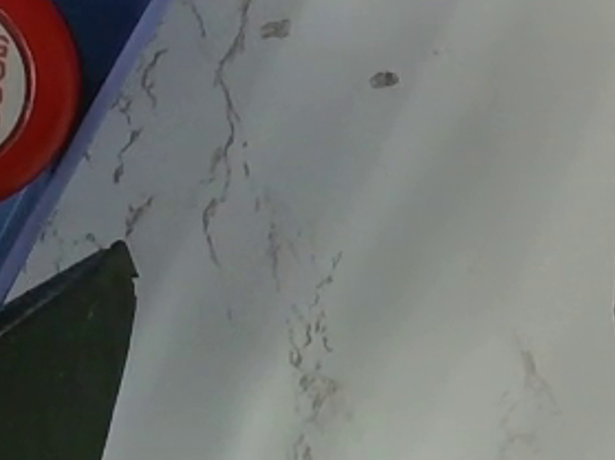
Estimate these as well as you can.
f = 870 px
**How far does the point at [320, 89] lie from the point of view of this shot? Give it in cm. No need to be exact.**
20cm

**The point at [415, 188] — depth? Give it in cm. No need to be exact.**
21cm

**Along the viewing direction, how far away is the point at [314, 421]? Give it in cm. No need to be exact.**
21cm

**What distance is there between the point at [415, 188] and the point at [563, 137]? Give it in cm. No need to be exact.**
4cm

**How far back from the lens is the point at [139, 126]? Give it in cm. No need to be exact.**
19cm

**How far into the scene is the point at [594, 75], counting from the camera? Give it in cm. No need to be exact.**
21cm

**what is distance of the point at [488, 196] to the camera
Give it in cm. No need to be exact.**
21cm

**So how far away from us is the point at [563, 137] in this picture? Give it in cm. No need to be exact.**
21cm

